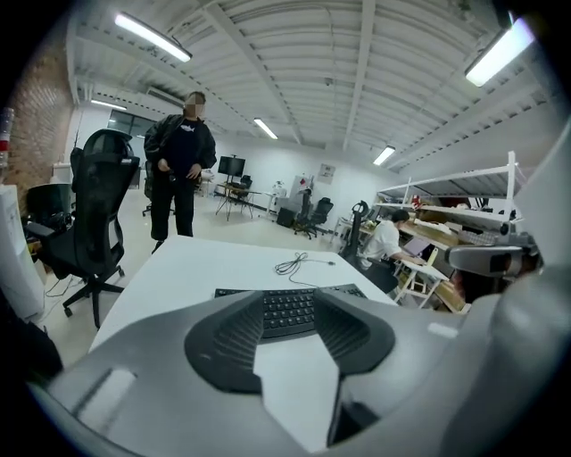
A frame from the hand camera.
depth at the keyboard at x=287, y=313 (metres):
0.3
the point at x=239, y=254 camera distance (metres):
0.5
the point at x=287, y=226 depth (from camera) (metres):
3.6
depth at the point at x=318, y=339 (metres):
0.2
the point at x=234, y=134 z-depth (metres):
4.6
